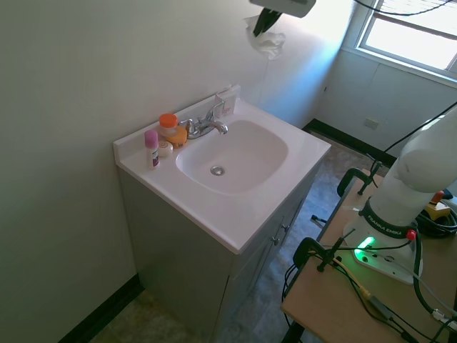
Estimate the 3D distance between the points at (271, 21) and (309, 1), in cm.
10.7
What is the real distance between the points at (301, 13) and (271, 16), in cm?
8.8
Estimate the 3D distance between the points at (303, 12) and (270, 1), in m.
0.126
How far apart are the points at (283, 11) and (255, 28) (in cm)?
8.9
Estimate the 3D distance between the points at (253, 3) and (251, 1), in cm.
0.7
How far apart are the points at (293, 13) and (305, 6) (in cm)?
3.5
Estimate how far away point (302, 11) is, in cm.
77.6
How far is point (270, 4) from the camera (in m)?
0.718
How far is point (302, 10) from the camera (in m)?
0.771
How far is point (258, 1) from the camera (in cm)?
69.7
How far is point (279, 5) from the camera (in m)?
0.730
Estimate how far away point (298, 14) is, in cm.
78.1
